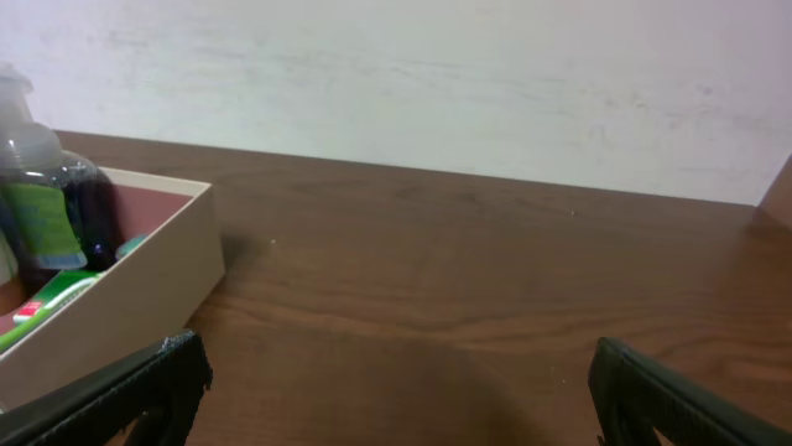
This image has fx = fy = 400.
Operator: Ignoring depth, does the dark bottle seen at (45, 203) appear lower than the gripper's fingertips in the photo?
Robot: No.
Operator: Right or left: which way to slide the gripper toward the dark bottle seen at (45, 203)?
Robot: Left.
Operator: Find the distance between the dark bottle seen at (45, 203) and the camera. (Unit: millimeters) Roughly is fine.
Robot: 298 mm.
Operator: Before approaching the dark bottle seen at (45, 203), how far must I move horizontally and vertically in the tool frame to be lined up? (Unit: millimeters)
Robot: Left: 262 mm, down: 41 mm.
